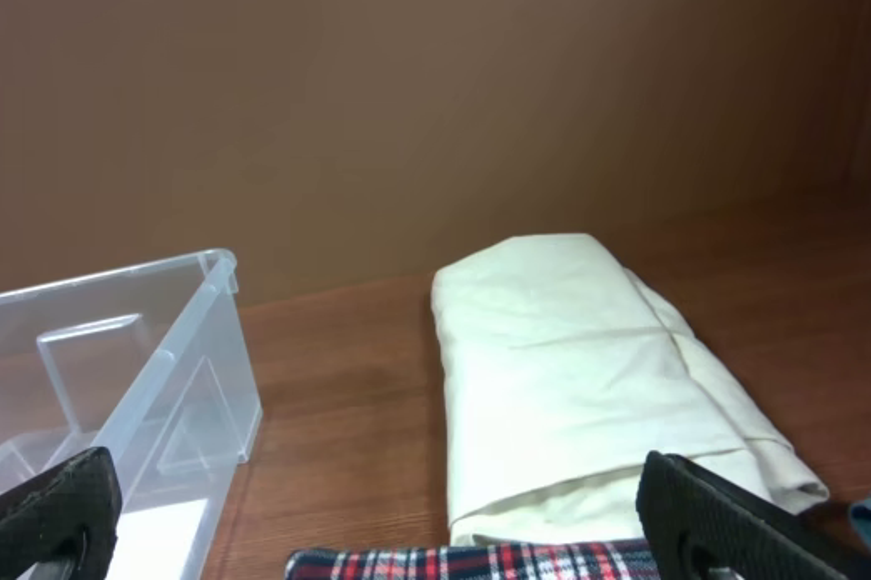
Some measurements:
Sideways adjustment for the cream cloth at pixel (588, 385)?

11.9 cm right

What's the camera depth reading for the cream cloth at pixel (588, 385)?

33.2 cm

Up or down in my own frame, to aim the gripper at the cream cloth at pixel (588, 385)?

down

